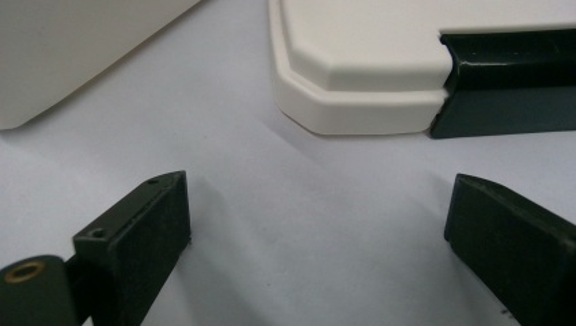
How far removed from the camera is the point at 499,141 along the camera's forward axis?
0.114 metres

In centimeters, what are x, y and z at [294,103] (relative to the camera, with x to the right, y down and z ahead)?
(0.2, -2.1, 10.8)

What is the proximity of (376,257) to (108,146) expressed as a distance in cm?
10.4

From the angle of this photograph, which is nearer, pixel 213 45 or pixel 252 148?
pixel 252 148

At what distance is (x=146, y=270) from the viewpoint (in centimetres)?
6.4

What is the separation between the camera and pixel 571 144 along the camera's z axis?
11.3 centimetres

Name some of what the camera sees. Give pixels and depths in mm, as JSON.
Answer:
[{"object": "box wall", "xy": [67, 46], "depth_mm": 110}]

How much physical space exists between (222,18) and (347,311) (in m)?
0.140

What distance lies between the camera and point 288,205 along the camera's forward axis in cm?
10.3

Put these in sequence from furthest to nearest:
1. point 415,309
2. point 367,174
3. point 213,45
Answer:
point 213,45, point 367,174, point 415,309

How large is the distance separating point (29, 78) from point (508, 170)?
178mm

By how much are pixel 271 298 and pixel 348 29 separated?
91mm

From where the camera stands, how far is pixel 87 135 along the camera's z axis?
11.7cm

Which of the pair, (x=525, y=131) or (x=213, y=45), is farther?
(x=213, y=45)

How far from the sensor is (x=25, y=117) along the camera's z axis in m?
0.112

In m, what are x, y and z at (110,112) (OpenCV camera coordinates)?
(-0.074, -0.021, 0.122)

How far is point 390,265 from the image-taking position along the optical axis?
0.307ft

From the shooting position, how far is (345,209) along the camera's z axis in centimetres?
10.2
